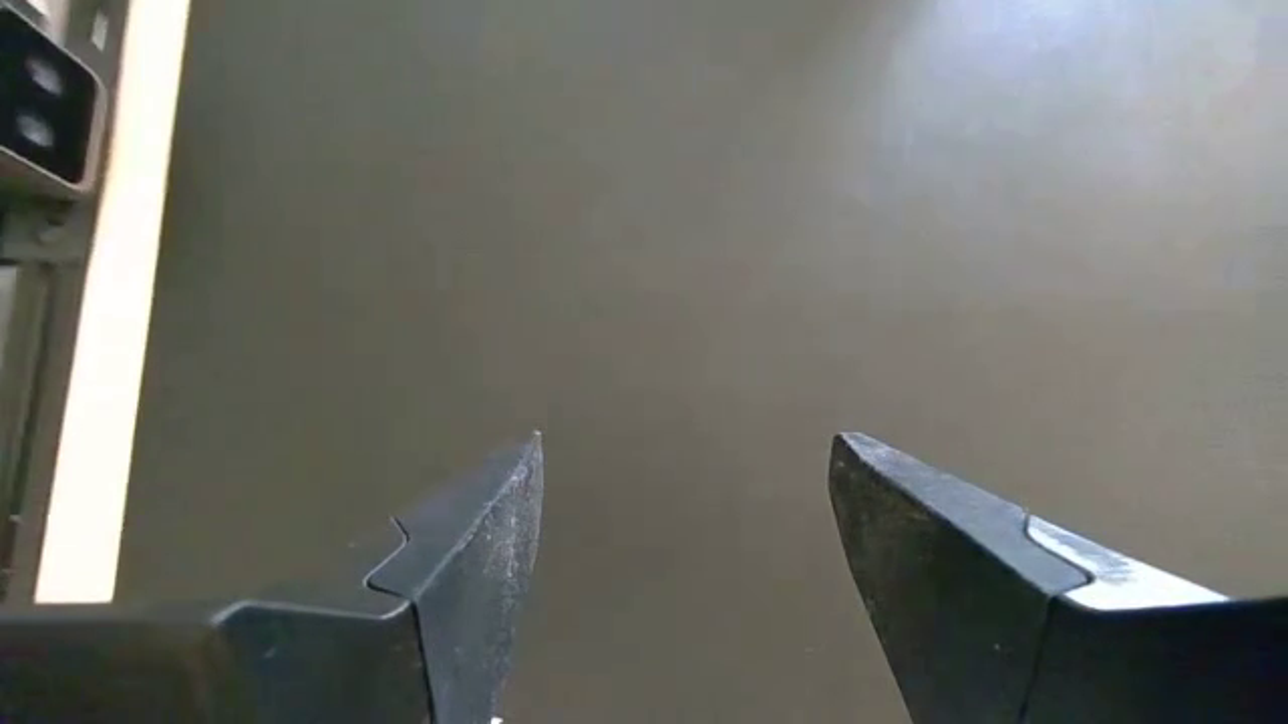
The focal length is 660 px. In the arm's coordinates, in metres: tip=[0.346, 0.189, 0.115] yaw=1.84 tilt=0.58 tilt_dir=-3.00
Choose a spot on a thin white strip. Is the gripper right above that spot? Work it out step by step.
Thin white strip: pixel (95, 443)
Where the gripper would land: (641, 495)
Gap right in the image ≈ -0.189 m
Gap up in the image ≈ 0.016 m
Image right, in the arm's axes = (cos(yaw), sin(yaw)) = (cos(1.84), sin(1.84)) = (-0.266, 0.964)
Image up, in the arm's axes = (-sin(yaw), cos(yaw)) = (-0.964, -0.266)
Move = gap right × image right + gap up × image up = -0.189 × (-0.266, 0.964) + 0.016 × (-0.964, -0.266) = (0.035, -0.186) m
Target = tip + move = (0.346, 0.189) + (0.035, -0.186) = (0.381, 0.003) m
Length of the move = √(0.035² + (-0.186)²) = 0.189 m
Lined up (within 0.02 m)? 0.189 ≥ 0.02, so no
